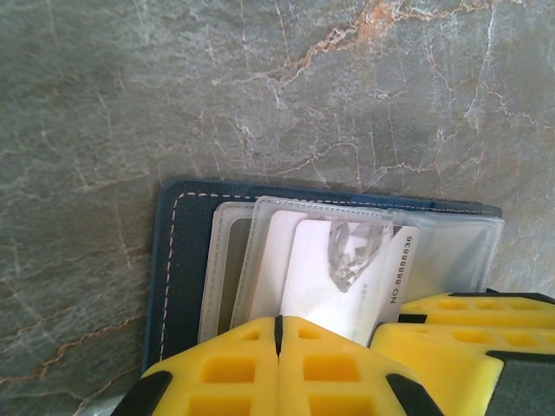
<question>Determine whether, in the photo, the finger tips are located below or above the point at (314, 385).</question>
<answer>The finger tips appear above the point at (314, 385) in the photo.</answer>
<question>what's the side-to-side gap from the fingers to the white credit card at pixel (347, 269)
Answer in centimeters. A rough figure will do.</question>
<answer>Best guess: 2 cm right.</answer>
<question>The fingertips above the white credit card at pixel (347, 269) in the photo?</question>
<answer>No.</answer>
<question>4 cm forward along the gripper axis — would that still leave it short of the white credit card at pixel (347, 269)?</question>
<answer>No.</answer>
